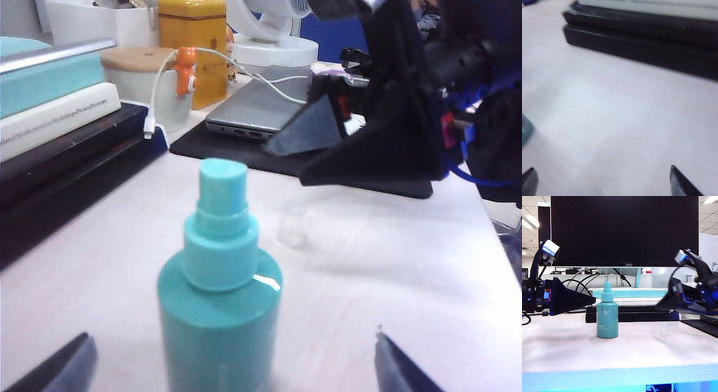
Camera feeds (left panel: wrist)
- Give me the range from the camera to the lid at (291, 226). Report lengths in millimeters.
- 285 mm
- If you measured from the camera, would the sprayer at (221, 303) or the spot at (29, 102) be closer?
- the sprayer at (221, 303)
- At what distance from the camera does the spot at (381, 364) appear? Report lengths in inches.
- 3.6 in
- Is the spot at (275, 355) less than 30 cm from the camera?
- yes
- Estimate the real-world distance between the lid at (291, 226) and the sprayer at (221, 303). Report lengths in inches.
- 6.4 in
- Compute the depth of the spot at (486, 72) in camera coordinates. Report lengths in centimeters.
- 25.8 cm
